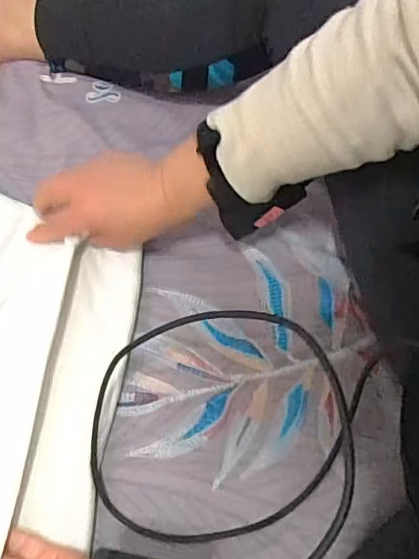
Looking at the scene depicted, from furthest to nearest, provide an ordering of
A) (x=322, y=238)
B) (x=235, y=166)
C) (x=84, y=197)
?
(x=322, y=238)
(x=84, y=197)
(x=235, y=166)

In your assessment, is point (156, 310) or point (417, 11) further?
point (156, 310)

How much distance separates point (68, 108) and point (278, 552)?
0.44m

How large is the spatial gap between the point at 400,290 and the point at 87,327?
253 mm

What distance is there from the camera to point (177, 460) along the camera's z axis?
1.489 ft

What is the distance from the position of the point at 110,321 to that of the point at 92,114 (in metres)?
0.22

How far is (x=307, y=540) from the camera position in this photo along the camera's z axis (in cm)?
45.0

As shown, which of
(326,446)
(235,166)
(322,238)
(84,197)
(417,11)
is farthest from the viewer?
(322,238)

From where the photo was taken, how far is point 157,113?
21.29 inches

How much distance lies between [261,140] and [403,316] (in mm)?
175

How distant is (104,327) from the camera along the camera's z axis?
47.0 centimetres

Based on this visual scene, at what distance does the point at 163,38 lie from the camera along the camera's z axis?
0.49m

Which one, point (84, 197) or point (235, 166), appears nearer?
point (235, 166)

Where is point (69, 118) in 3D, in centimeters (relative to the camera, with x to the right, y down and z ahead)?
(-14.4, -16.4, 52.9)

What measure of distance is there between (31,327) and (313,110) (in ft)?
0.95

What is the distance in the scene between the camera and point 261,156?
0.38m

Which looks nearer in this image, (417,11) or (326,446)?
(417,11)

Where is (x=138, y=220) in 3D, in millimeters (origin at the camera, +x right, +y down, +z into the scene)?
(-60, -48, 433)

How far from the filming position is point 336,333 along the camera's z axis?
0.51m

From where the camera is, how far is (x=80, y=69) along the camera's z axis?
1.790ft

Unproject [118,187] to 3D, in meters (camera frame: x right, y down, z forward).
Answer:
(-0.076, -0.075, 0.431)

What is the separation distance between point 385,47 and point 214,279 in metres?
0.25

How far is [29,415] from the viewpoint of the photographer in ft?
1.46
